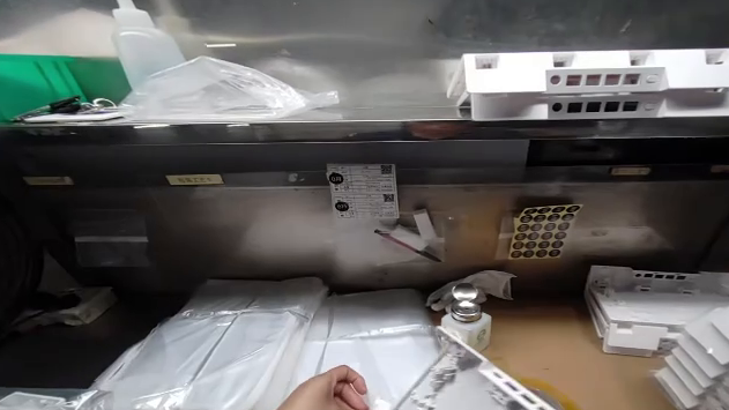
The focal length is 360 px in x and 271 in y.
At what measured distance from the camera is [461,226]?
0.563 meters

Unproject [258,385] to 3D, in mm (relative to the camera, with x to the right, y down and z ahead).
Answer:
(-129, 282, 405)

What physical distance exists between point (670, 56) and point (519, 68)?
0.407 ft

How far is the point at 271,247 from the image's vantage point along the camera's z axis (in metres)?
0.699

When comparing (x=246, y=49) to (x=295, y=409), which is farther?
(x=246, y=49)

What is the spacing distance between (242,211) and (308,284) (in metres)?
0.238

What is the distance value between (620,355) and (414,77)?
55.0 centimetres

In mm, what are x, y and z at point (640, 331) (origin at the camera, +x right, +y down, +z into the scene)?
(371, 220, 404)

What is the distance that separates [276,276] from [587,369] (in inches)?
21.52

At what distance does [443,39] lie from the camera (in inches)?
17.81

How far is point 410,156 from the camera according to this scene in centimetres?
86.9

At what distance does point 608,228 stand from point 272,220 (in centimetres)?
62.5

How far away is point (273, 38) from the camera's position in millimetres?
487

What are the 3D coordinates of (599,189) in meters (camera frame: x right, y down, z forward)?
(0.347, -0.034, 0.506)

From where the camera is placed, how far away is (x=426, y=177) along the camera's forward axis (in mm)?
834

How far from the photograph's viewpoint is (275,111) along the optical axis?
15.11 inches

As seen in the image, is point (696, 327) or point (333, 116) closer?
point (696, 327)

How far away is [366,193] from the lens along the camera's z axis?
54.1 centimetres

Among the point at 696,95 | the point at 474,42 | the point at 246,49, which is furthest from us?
the point at 246,49

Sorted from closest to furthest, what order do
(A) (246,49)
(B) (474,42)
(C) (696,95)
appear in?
(C) (696,95), (B) (474,42), (A) (246,49)

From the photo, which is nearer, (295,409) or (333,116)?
(295,409)

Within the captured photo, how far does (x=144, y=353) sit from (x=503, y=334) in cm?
49.2

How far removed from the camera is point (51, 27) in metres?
0.533
